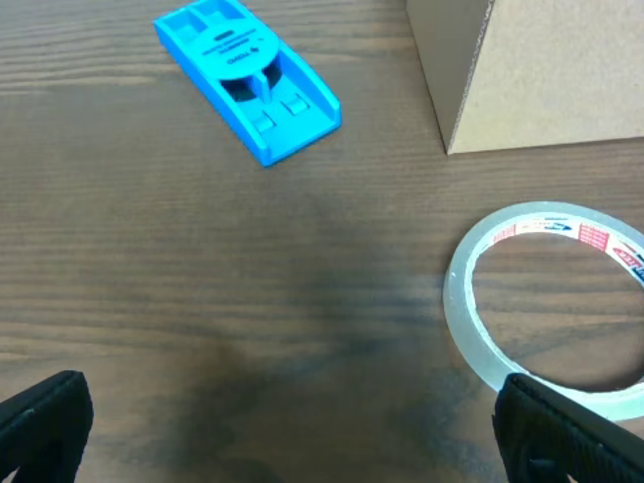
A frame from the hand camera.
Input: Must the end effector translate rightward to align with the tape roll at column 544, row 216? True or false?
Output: True.
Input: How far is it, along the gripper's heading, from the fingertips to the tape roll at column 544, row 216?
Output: 4.3 in.
